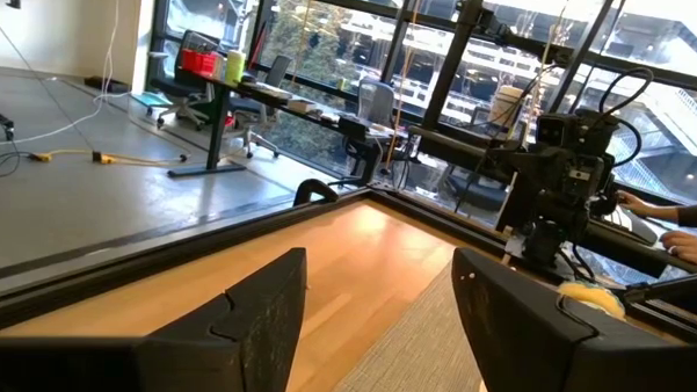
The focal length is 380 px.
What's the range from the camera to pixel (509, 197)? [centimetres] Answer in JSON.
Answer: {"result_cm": 100.2}
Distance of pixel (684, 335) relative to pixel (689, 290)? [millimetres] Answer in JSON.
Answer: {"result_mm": 77}
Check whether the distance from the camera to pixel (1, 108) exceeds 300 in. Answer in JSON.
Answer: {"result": false}
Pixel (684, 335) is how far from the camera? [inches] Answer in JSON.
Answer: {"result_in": 24.1}
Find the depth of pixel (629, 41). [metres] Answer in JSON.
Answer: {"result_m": 3.063}
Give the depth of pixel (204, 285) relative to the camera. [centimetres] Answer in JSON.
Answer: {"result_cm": 39.6}
